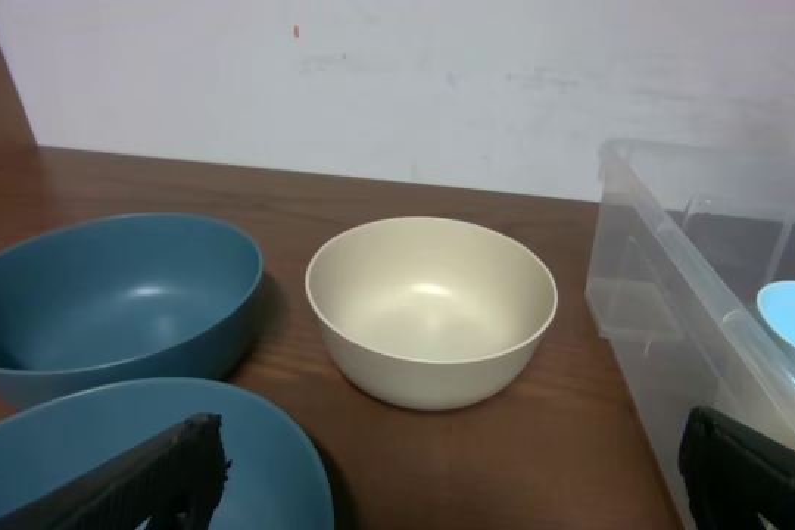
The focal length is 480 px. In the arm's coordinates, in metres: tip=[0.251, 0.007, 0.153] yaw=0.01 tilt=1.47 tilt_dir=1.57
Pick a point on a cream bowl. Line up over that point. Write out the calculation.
Cream bowl: at (432, 293)
Going straight down, the gripper lands: below the image
Offset right in the image ≈ 0.008 m
Offset up in the image ≈ 0.264 m
Image right, in the arm's axes = (cos(yaw), sin(yaw)) = (cos(0.01), sin(0.01)) = (1.000, 0.010)
Image up, in the arm's axes = (-sin(yaw), cos(yaw)) = (-0.010, 1.000)
Move = offset right × image right + offset up × image up = 0.008 × (1.000, 0.010) + 0.264 × (-0.010, 1.000) = (0.005, 0.264) m
New position = tip + move = (0.251, 0.007) + (0.005, 0.264) = (0.256, 0.271) m
Length of the move = √(0.005² + 0.264²) = 0.264 m
Lined up before moving (within 0.02 m)? 0.264 ≥ 0.02, so no
